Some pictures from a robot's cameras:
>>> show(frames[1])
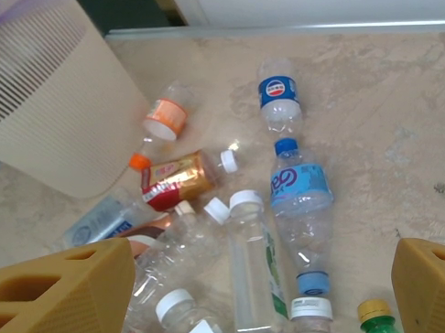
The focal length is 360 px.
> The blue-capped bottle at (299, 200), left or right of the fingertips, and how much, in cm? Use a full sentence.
The lateral move that lines the hand up with the blue-capped bottle at (299, 200) is 4.0 cm right.
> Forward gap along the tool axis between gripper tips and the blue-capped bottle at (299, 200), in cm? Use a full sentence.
The forward offset of the blue-capped bottle at (299, 200) from the gripper's fingertips along the gripper's pointing direction is 25.3 cm.
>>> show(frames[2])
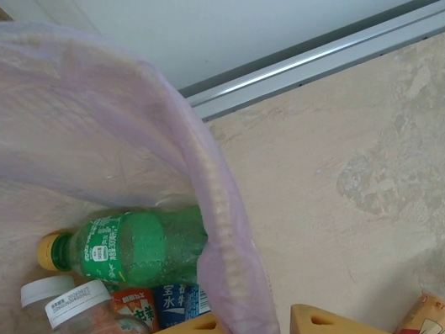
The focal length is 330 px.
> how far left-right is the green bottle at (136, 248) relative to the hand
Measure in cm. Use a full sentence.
Laterally, the green bottle at (136, 248) lies away from the gripper tips by 8.8 cm left.
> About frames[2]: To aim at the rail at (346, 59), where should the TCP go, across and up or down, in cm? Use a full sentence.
To aim the arm at the rail at (346, 59), jog it 11.2 cm right and 5.0 cm up.
